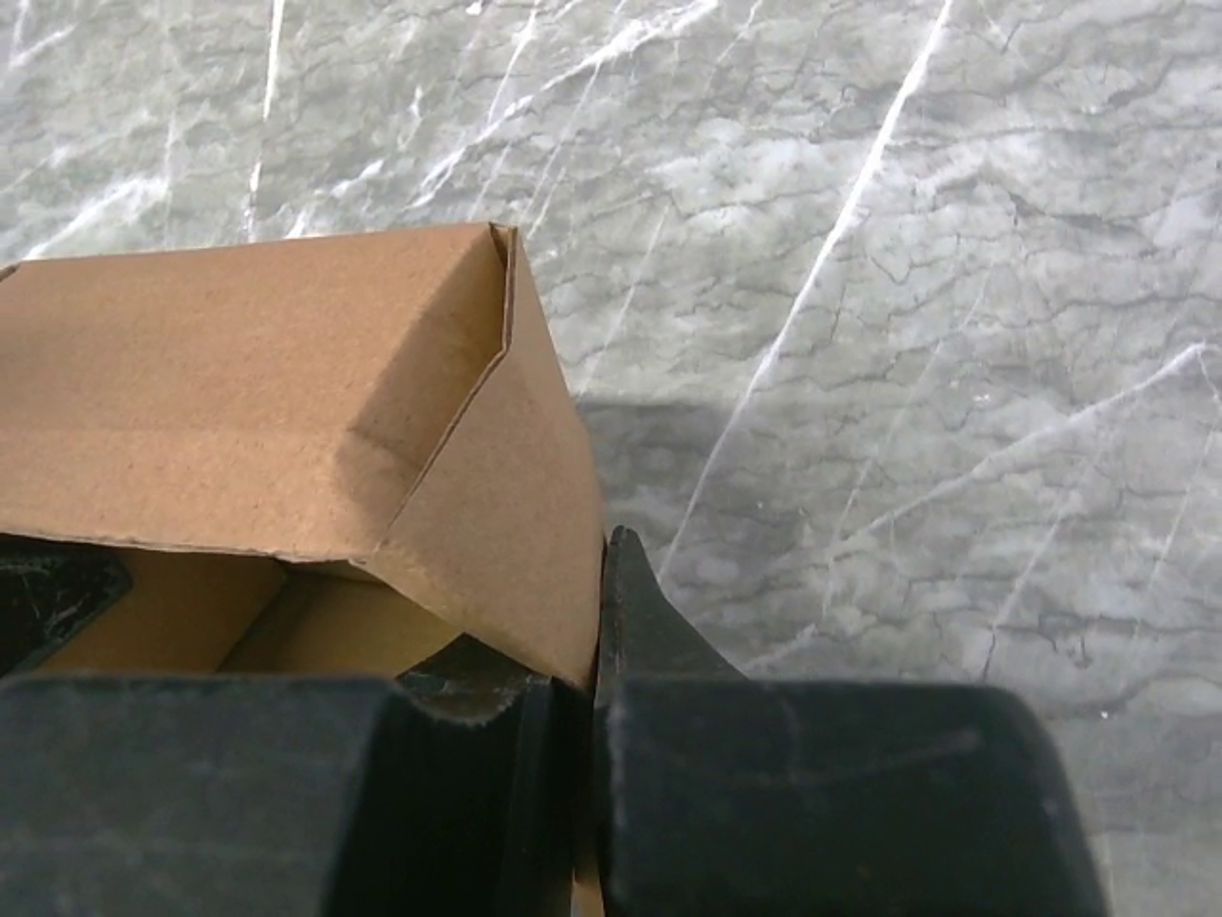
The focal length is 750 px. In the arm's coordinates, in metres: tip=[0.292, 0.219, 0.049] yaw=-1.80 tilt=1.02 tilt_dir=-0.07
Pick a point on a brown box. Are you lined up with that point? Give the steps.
Brown box: at (319, 438)
Where the gripper would land, going straight down: (598, 547)
Offset right in the picture: about -0.006 m
Offset up in the picture: about 0.011 m
Picture right, in the arm's axes = (cos(yaw), sin(yaw)) = (cos(-1.80), sin(-1.80)) = (-0.227, -0.974)
Picture up, in the arm's axes = (-sin(yaw), cos(yaw)) = (0.974, -0.227)
Move = offset right * picture right + offset up * picture up = -0.006 * (-0.227, -0.974) + 0.011 * (0.974, -0.227) = (0.012, 0.003) m
New position = tip + move = (0.292, 0.219) + (0.012, 0.003) = (0.304, 0.222) m
Distance to move = sqrt(0.012^2 + 0.003^2) = 0.012 m
Lined up (within 0.02 m)? 0.012 < 0.02, so yes
